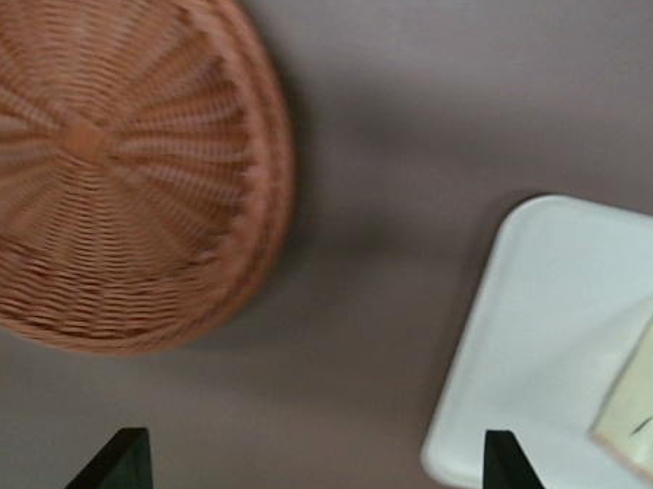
[request] The basket at (69,117): how far in front of the fingers, along the direction the hand points?
A. 67.0 cm
B. 40.0 cm
C. 112.2 cm
D. 23.9 cm
[reply] D. 23.9 cm
[request] The basket at (69,117): left or right of the hand?
A. left
B. right
[reply] A. left
